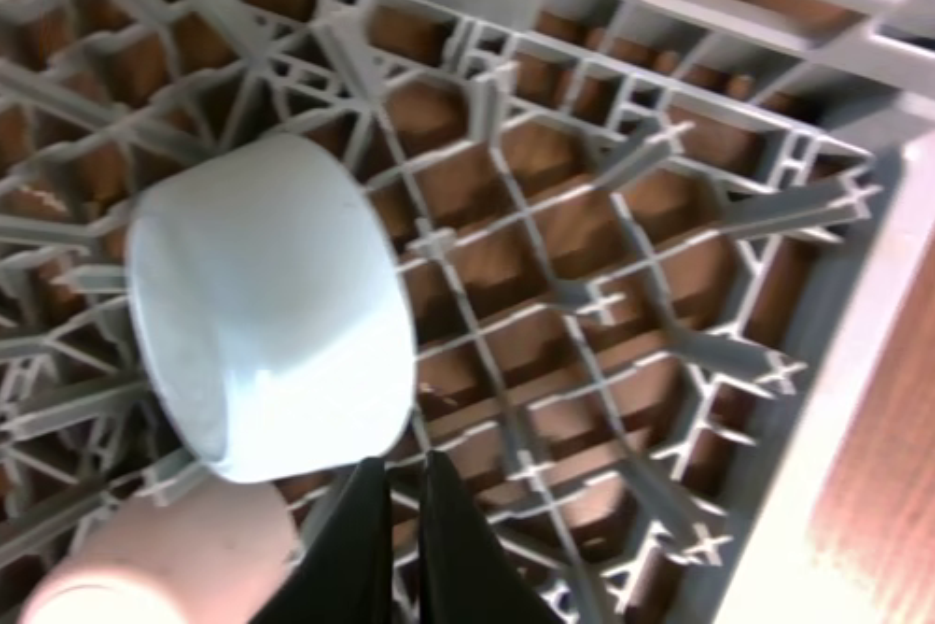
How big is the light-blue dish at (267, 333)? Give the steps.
True span ≈ 10.2 cm
Opposite edges: (221, 156), (319, 470)
Span in pixels = sqrt((319 - 221)^2 + (470 - 156)^2) = 329 px
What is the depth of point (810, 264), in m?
0.250
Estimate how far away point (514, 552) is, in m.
0.256
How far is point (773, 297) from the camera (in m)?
0.252
